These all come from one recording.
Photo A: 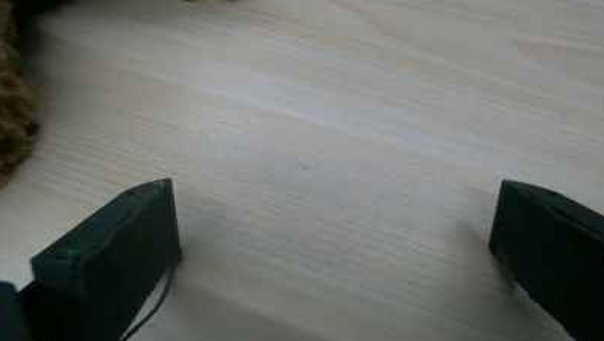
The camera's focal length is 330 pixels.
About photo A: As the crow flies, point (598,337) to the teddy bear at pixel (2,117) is 7 inches.
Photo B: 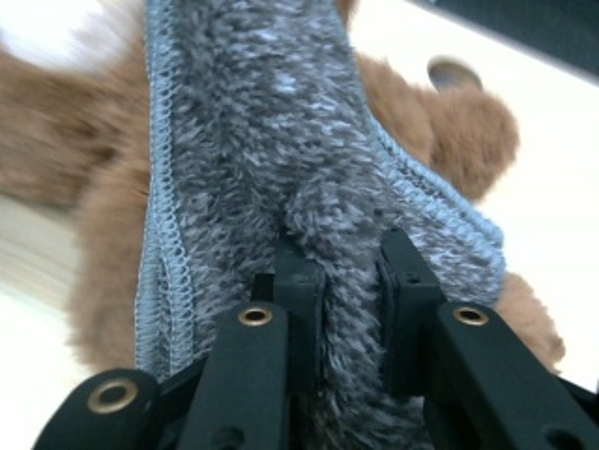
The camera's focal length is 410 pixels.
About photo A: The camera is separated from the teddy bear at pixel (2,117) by 4 inches.
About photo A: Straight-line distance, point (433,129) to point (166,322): 4 inches.
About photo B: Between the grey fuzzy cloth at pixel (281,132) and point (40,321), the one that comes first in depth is the grey fuzzy cloth at pixel (281,132).
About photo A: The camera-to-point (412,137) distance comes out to 5 inches.
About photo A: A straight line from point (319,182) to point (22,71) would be 5 inches long.
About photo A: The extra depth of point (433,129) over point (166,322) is 1 inch.
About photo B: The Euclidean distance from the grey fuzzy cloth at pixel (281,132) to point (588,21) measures 82 inches.
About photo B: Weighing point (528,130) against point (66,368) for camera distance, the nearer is point (66,368).
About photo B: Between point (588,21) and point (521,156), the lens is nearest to point (521,156).
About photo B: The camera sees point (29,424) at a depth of 7 inches.
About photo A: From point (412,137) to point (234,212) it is 3 inches.
